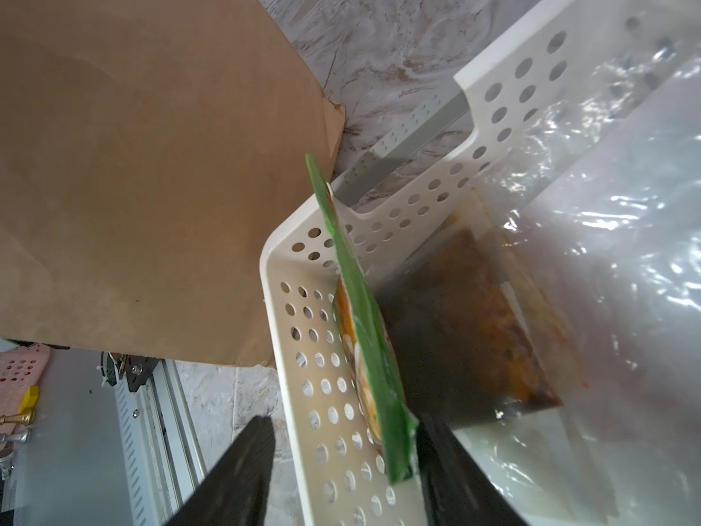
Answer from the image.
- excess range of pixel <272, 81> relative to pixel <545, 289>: 69 mm
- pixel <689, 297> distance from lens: 93 mm
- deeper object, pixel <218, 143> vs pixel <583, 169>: pixel <218, 143>
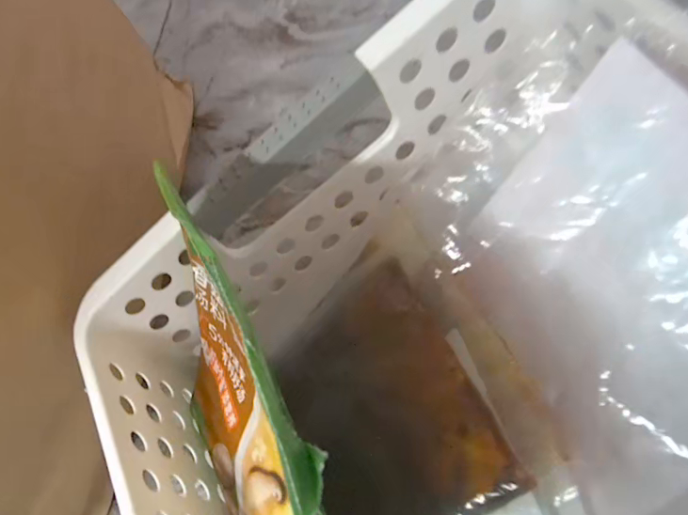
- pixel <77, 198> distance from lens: 244 mm
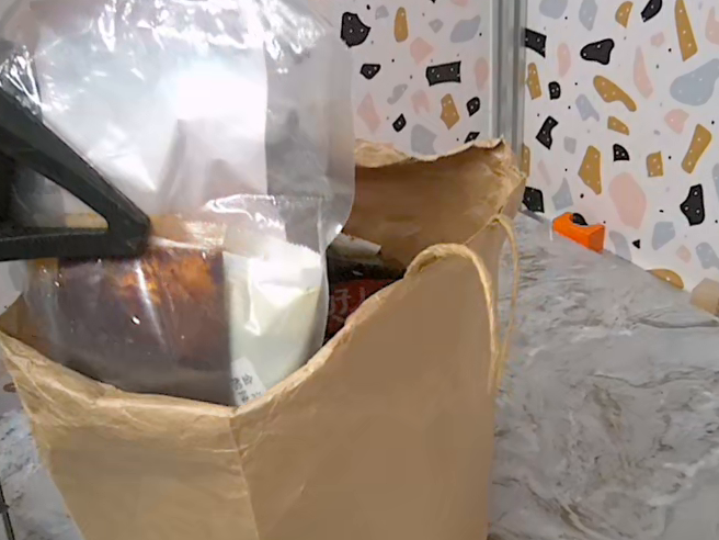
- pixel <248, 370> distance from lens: 301 mm
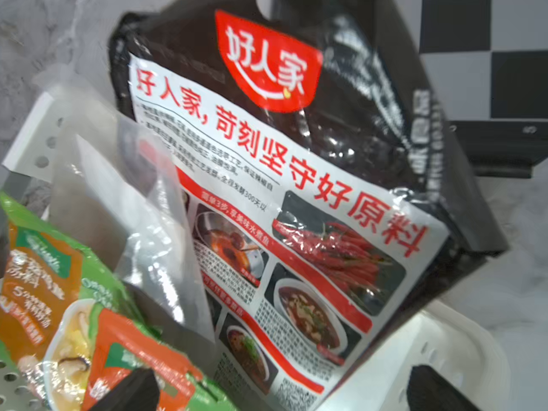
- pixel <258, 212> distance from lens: 126 mm
